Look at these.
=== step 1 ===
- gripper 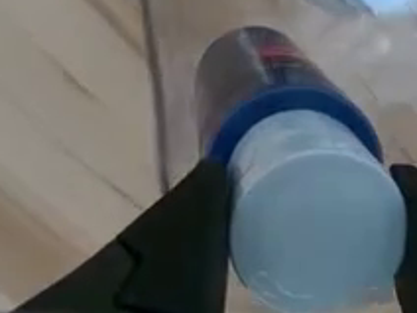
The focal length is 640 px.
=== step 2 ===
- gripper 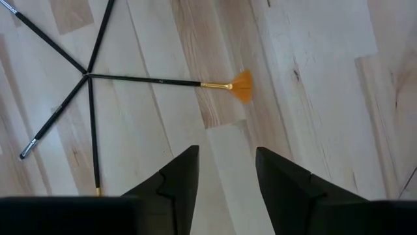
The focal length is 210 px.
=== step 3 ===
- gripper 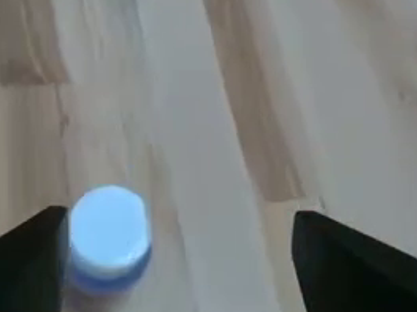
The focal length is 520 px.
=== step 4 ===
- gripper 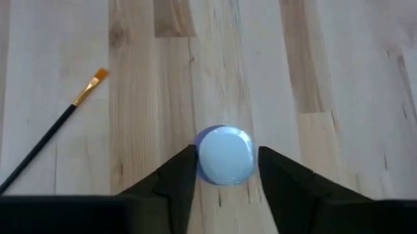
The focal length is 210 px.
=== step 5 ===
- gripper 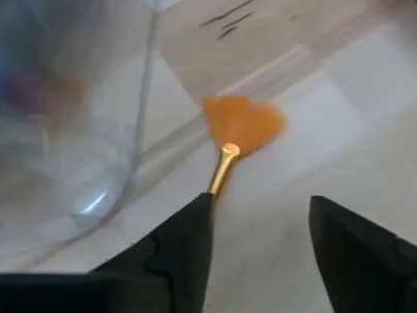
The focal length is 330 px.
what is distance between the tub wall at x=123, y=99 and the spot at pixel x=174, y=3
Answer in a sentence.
I get 1.9 inches.

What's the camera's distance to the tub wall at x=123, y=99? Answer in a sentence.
It's about 5.2 inches away.

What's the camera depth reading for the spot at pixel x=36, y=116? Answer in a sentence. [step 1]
It's 9.8 inches away.

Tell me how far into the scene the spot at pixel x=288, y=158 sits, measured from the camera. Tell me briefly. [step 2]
Approximately 8.5 inches.

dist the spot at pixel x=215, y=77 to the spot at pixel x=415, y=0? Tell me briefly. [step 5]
Somewhere around 3.8 inches.

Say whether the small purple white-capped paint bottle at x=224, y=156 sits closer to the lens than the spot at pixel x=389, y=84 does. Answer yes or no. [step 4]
yes

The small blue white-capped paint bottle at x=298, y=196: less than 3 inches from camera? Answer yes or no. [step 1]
no

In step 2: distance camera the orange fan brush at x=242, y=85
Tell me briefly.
8.4 inches.

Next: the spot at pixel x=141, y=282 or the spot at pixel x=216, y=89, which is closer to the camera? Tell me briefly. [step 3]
Going with the spot at pixel x=141, y=282.

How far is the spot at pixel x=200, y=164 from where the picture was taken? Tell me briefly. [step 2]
Looks like 9.1 inches.

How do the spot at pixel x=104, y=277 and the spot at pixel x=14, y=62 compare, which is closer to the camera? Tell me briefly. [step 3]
The spot at pixel x=104, y=277, by the look of it.

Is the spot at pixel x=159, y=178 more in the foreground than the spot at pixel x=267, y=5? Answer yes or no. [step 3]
yes

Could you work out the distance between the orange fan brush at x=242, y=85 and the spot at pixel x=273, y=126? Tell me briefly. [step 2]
Estimated: 2.1 inches.

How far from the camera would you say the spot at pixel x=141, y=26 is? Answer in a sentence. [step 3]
The camera is 12.5 inches from the spot at pixel x=141, y=26.

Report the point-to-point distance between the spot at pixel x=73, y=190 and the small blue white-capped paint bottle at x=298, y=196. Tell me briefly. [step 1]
Just about 7.2 inches.

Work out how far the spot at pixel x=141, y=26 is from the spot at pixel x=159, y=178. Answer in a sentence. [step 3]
I get 4.0 inches.

